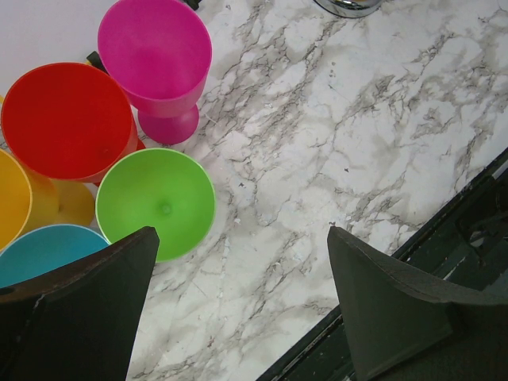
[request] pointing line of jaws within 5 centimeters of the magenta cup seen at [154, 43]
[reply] No.
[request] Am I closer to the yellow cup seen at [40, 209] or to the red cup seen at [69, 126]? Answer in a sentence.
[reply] That would be the yellow cup.
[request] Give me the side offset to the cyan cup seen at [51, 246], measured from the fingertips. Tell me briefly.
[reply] Something like 15.3 centimeters left.
